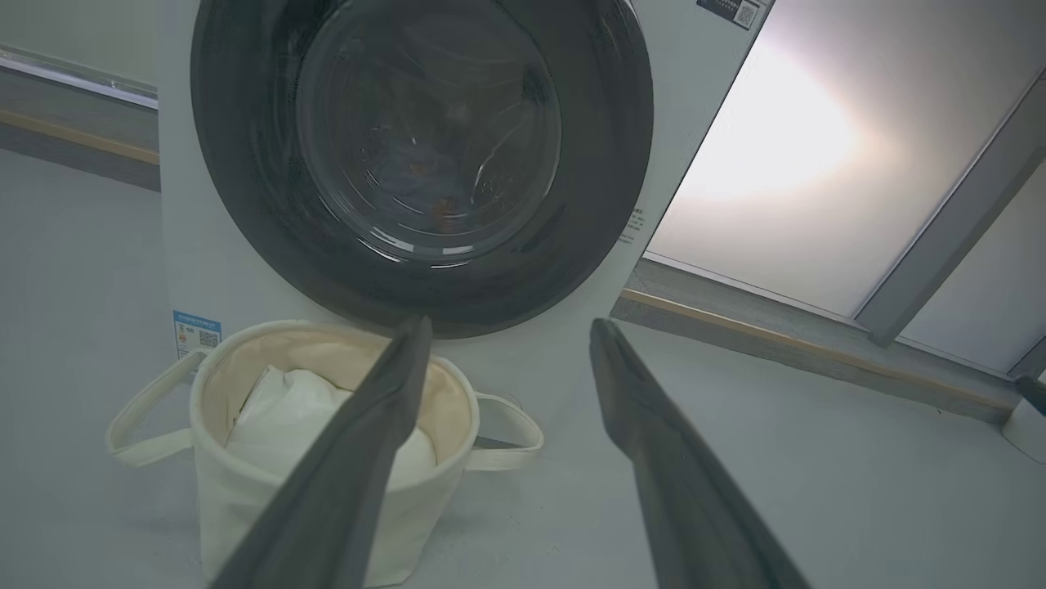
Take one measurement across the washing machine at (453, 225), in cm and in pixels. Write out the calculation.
Real span ≈ 62.1 cm
Edge pixels: (163, 225), (655, 225)
Apparent span = 655 − 163 = 492 px
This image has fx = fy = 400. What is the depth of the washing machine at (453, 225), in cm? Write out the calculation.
Depth = focal length × real span / apparent span = 400 × 62.1 / 492 = 50.5 cm
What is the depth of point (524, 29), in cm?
40.9
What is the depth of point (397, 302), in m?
0.52
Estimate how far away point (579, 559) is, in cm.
58.7
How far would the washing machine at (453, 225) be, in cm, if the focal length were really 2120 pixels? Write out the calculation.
Depth = focal length × real span / apparent span = 2120 × 62.1 / 492 = 267.6 cm
